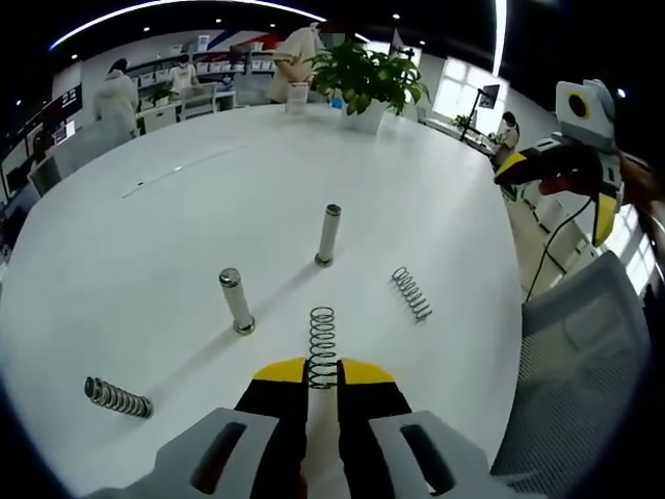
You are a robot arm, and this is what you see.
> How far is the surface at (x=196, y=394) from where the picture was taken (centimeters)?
~10.5 centimeters
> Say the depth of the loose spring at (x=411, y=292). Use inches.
~7.4 inches
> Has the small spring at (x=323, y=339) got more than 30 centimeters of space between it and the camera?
nope
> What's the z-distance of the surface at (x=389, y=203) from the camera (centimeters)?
~30.0 centimeters
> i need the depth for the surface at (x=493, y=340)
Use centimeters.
~16.1 centimeters
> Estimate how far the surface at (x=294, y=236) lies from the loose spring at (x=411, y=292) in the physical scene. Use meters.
~0.127 meters
